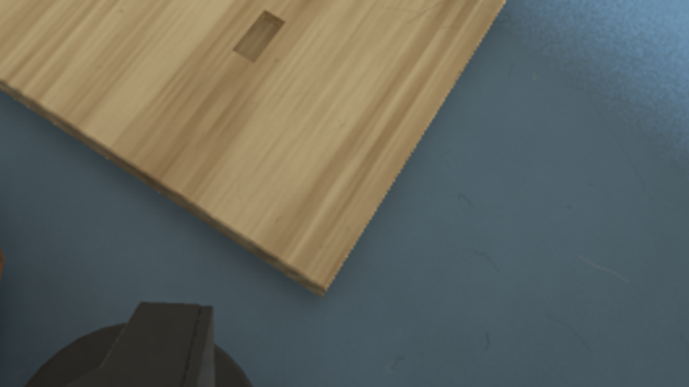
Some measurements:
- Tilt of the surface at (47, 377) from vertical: 89°
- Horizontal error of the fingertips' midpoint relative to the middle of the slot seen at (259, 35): 3 in
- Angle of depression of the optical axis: 70°
